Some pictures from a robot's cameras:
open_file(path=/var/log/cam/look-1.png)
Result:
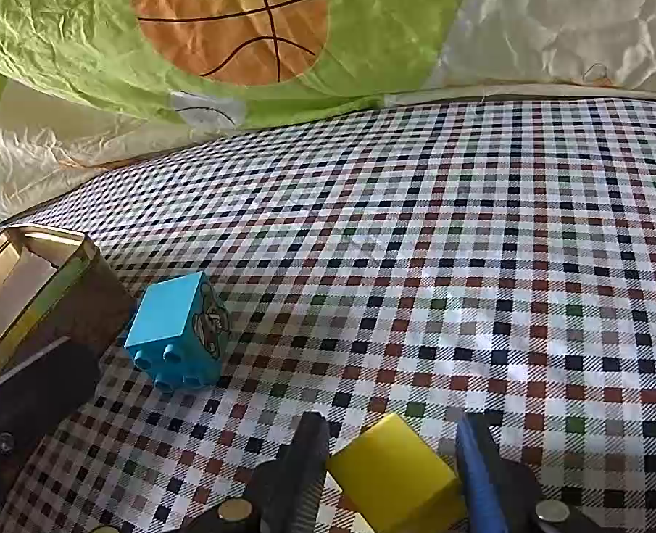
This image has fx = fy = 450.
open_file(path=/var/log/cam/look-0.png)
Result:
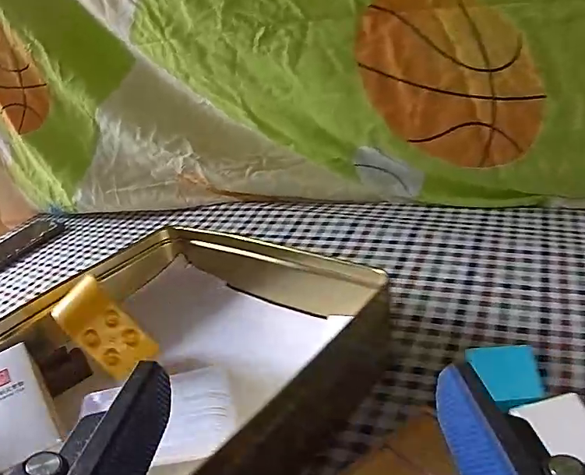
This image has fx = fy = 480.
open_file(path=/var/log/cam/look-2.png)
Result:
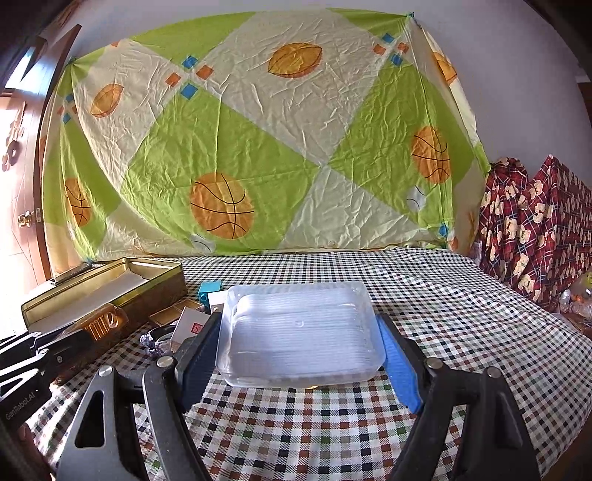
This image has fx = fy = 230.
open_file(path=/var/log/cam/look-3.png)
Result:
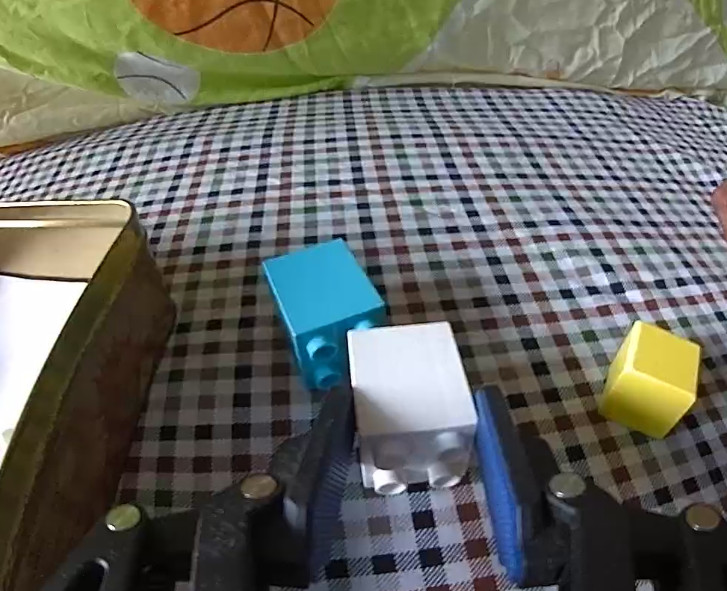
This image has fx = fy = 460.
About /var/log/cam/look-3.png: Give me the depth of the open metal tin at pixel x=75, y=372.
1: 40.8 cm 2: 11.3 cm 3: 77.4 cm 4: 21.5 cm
2
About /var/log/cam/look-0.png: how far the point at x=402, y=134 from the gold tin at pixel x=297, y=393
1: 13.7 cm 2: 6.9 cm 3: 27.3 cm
3
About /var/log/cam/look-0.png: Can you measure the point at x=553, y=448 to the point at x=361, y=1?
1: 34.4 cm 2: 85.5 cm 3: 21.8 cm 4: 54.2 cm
1
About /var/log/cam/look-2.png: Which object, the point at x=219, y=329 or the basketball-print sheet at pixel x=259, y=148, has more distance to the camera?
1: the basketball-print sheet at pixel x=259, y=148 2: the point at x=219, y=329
1
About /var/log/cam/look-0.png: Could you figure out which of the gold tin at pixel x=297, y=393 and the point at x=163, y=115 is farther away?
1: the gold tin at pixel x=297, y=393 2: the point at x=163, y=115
2
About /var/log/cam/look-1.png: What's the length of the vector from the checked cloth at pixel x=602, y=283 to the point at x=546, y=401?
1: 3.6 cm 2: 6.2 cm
2
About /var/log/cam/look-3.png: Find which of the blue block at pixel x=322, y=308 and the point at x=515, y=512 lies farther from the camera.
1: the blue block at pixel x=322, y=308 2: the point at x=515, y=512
1
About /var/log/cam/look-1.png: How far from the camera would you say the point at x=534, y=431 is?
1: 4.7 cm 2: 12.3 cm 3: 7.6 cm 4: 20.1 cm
2
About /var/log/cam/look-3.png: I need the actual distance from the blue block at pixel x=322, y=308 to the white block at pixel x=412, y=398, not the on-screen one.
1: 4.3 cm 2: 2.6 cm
1
